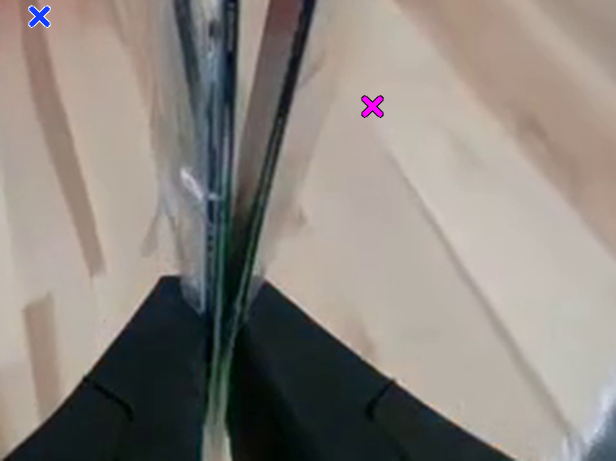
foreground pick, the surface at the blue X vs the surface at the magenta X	the surface at the magenta X
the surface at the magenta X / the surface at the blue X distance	9.6 in
